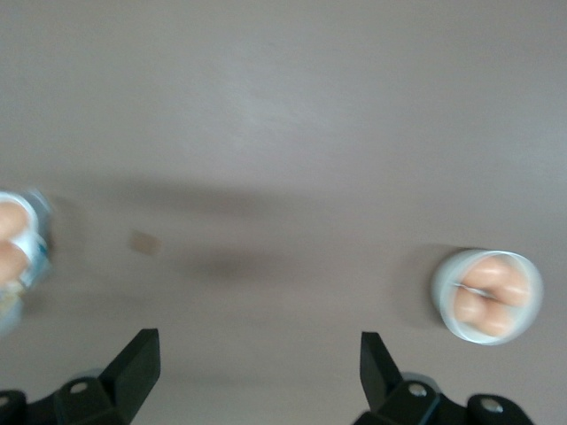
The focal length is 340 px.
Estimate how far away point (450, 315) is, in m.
0.414
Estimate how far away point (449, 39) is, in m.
0.396
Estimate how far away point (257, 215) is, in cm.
40.6
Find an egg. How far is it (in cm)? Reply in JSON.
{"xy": [12, 212], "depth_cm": 33.5}
